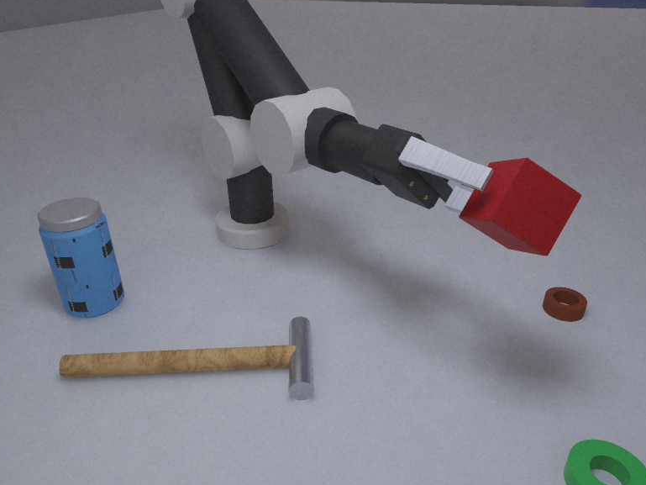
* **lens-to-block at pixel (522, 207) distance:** 428 mm
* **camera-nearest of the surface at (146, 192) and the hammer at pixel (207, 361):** the hammer at pixel (207, 361)
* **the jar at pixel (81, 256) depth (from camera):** 626 mm
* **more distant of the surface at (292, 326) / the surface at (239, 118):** the surface at (239, 118)
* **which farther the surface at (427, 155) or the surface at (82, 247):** the surface at (82, 247)
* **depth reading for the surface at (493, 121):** 1421 mm
